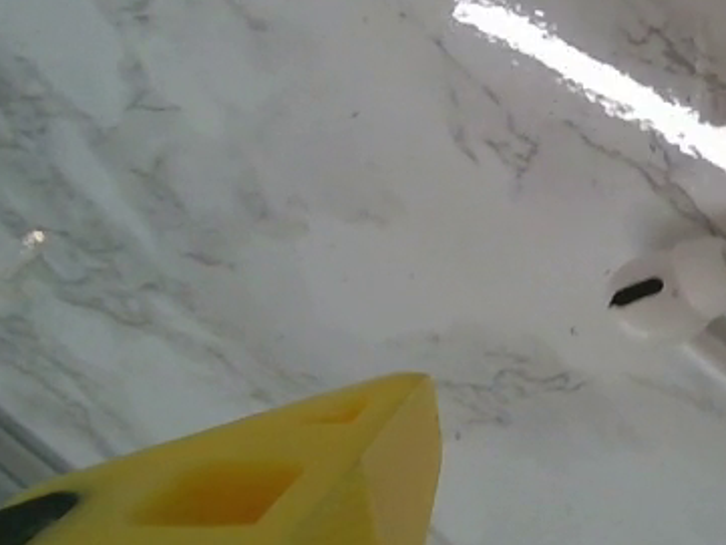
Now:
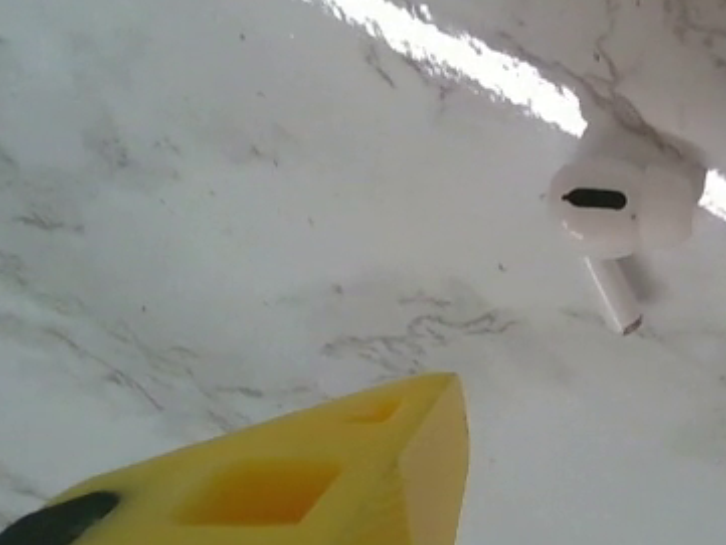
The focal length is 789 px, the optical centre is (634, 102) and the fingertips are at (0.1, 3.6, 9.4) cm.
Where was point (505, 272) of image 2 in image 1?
[577, 336]
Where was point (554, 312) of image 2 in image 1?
[621, 377]
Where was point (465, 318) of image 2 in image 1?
[543, 375]
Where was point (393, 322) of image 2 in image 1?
[481, 372]
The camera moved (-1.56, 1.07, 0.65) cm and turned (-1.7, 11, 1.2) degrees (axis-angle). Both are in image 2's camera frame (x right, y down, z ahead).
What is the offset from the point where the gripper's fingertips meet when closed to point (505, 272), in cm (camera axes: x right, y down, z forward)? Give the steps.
In image 1: (577, 336)
Lens distortion: small
Without the rotation = (577, 336) rotated by (1.7, -11, -1.2) degrees = (427, 321)
Shift in x = 427 - 505 = -78 px
Pixels from centre = 427 - 634 = -207 px
Depth = (focal length * move right - pixels from centre * move ahead) / shift = (789 * (-1.56) - (-207) * 0.65) / (-78) = (-1230.84 - (-134.55)) / (-78) = -1096.29 / (-78) = 14.1 cm
Right of the camera = (x - centre x) * depth / focal length = (505 - 634) * 14.1 / 789 = -2.3 cm
Down from the camera = (y - centre y) * depth / focal length = (272 - 102) * 14.1 / 789 = 3.0 cm
Offset = (right, down, depth) - fingertips = (-2.3, 3.0, 14.1) - (0.1, 3.6, 9.4) = (-2.4, -0.6, 4.7) cm
Between the fingers? no
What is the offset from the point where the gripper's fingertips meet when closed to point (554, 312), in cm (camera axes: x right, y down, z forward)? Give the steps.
In image 1: (621, 377)
Lens distortion: small
Without the rotation = (621, 377) rotated by (1.7, -11, -1.2) degrees = (474, 358)
Shift in x = 474 - 554 = -80 px
Pixels from centre = 474 - 634 = -160 px
Depth = (focal length * move right - pixels from centre * move ahead) / shift = (789 * (-1.56) - (-160) * 0.65) / (-80) = (-1230.84 - (-104)) / (-80) = -1126.84 / (-80) = 14.1 cm
Right of the camera = (x - centre x) * depth / focal length = (554 - 634) * 14.1 / 789 = -1.4 cm
Down from the camera = (y - centre y) * depth / focal length = (312 - 102) * 14.1 / 789 = 3.8 cm
Offset = (right, down, depth) - fingertips = (-1.4, 3.8, 14.1) - (0.1, 3.6, 9.4) = (-1.5, 0.2, 4.7) cm
Between the fingers? no
